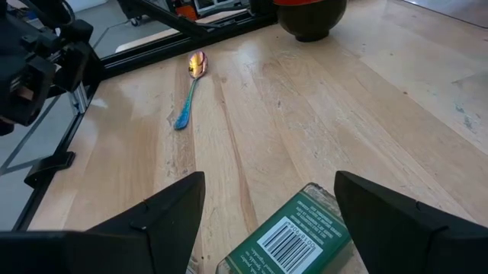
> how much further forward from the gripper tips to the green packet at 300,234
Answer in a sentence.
I'd say 1.5 centimetres.
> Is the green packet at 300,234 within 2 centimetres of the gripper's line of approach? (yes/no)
no
